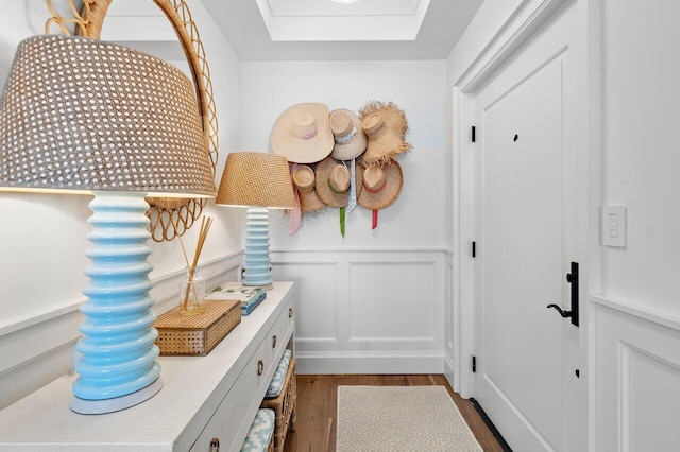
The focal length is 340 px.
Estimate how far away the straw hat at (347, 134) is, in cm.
227.0
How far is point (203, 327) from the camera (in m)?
0.971
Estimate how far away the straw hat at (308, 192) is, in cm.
235.4
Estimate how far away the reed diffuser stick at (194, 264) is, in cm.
113.9
